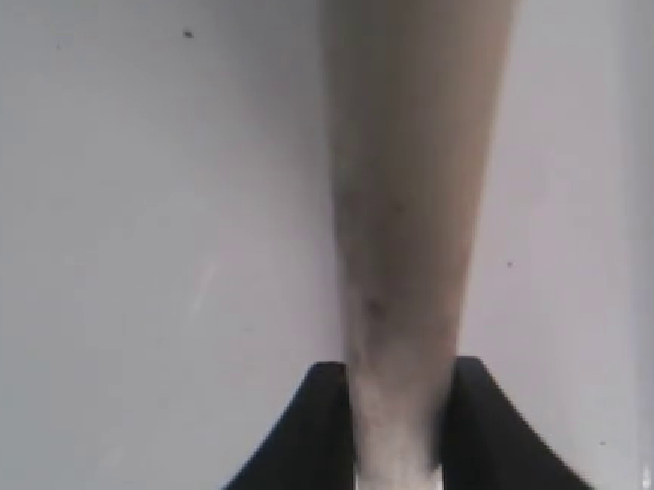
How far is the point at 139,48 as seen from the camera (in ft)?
0.426

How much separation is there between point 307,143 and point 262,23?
23mm

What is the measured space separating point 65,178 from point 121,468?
0.062 metres

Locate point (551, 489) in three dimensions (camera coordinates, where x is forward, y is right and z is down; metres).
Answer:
(0.079, 0.024, 0.026)

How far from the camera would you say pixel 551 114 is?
137mm

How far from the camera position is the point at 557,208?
0.144 metres

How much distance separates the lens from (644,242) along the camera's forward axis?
147 millimetres

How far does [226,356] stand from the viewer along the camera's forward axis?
0.498ft

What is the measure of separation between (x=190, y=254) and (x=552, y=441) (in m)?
0.088

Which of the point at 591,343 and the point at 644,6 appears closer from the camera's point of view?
the point at 644,6

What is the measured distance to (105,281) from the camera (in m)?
0.145

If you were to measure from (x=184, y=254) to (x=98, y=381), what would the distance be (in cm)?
3.2

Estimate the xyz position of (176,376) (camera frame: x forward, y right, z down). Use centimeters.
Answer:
(15.3, -3.0, 2.6)

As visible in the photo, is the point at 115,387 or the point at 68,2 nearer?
the point at 68,2

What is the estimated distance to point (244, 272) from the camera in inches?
5.73

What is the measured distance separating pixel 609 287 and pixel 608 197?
2.0 centimetres

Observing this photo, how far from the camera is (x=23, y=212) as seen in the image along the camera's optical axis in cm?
14.0

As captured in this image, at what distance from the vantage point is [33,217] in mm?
140

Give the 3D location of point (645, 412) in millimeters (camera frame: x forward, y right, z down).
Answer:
(162, 70, 37)

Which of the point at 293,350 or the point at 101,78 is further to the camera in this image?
the point at 293,350

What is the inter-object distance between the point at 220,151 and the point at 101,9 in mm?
31
